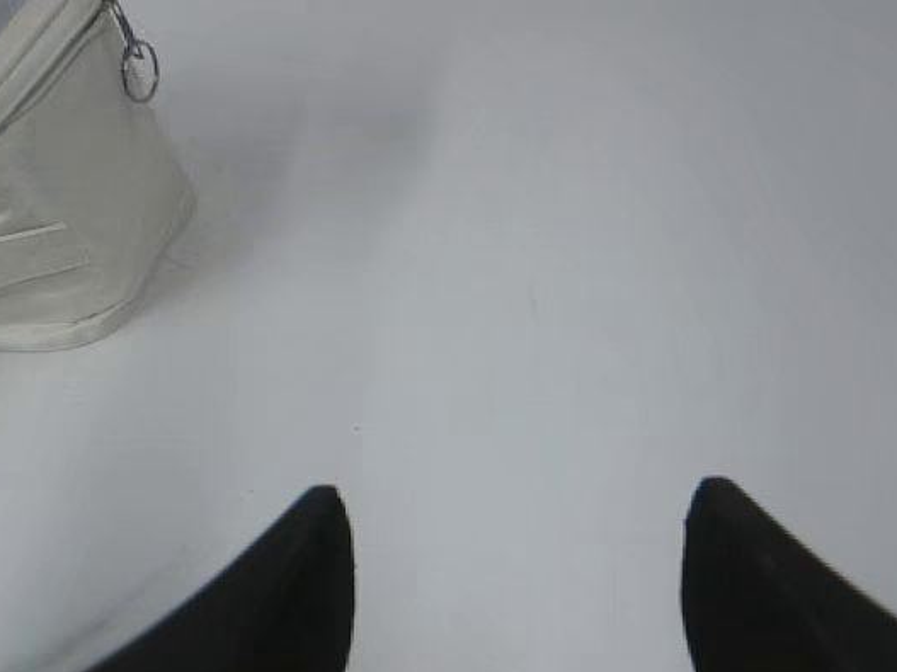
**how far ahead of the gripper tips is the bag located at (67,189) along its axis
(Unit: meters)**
0.261m

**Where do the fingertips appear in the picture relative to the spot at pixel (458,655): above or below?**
above

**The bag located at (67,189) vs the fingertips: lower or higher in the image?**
higher

